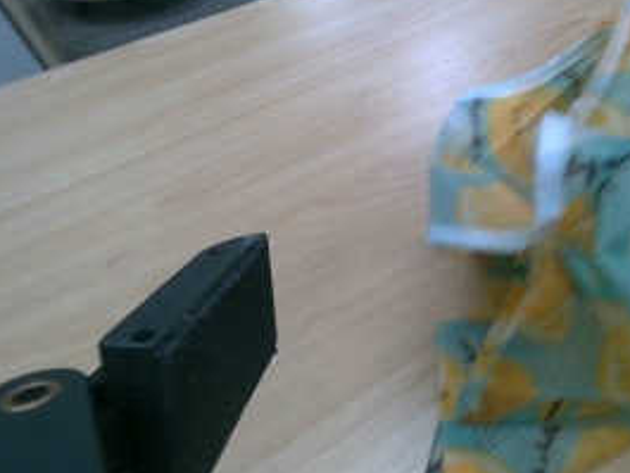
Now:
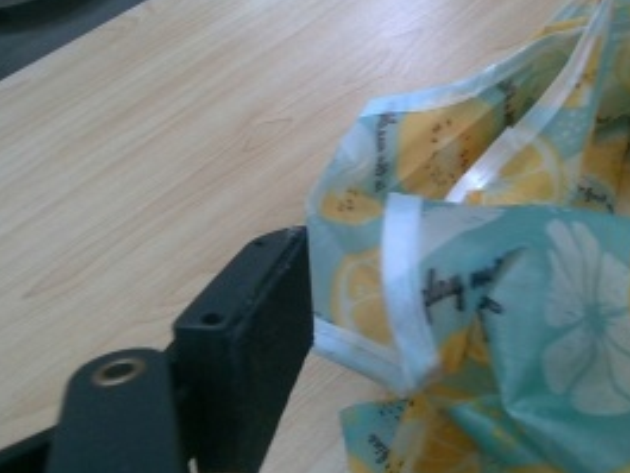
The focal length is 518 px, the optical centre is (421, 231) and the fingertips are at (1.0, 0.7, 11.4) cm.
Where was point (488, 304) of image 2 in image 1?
[607, 186]
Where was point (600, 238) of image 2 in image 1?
out of view
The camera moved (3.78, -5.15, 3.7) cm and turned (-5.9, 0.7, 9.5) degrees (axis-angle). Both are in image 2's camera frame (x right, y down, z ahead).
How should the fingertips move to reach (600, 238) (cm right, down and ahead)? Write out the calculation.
Match in image 1: out of view, so can't triangulate
Depth ≈ 11.2 cm
Right of the camera = (x - centre x) · depth / focal length = (600 - 421) · 11.2 / 518 = 3.9 cm
Down from the camera = (y - centre y) · depth / focal length = (238 - 231) · 11.2 / 518 = 0.2 cm
From the fingertips = (right, down, depth) - fingertips = (3.9, 0.2, 11.2) - (1.0, 0.7, 11.4) = (2.9, -0.5, -0.2) cm
If I closed now, would that point be between the fingertips? maybe
